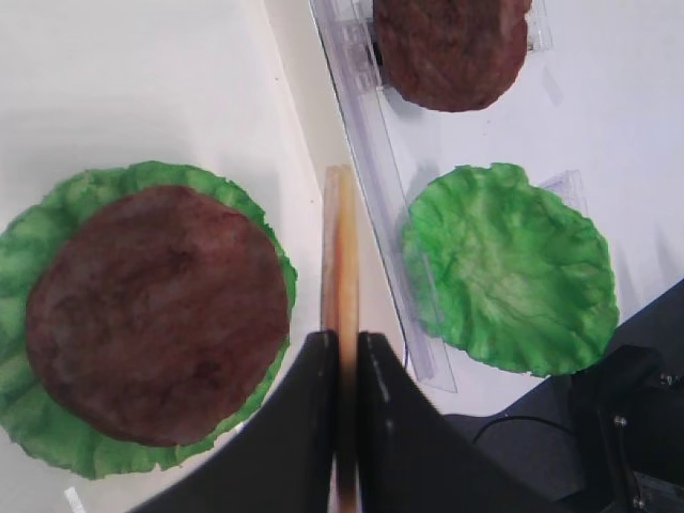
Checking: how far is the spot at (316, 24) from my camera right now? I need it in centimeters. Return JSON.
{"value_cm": 24.2}
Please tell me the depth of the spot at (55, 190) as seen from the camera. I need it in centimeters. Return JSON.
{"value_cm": 18.4}
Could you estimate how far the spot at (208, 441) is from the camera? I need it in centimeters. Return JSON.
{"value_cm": 21.6}
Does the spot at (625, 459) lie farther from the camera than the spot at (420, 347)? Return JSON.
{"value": true}
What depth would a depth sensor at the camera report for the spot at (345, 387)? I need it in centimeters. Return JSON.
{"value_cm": 10.4}
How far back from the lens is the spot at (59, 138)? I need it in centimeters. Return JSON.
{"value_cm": 20.5}
